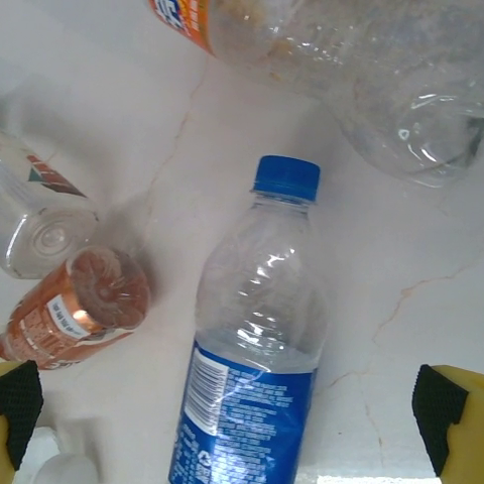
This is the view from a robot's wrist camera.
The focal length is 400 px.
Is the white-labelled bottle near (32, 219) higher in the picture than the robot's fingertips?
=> yes
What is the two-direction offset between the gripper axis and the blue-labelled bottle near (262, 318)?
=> right: 1.7 cm, then down: 4.2 cm
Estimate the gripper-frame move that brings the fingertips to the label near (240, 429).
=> right: 0.6 cm, then down: 7.9 cm, then forward: 4.9 cm
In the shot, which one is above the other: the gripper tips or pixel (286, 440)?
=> the gripper tips
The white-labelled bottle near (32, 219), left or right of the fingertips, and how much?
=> left: 11.2 cm
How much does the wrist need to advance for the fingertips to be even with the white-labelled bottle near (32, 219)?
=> roughly 13.9 cm
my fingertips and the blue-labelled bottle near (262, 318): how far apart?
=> roughly 9.2 cm
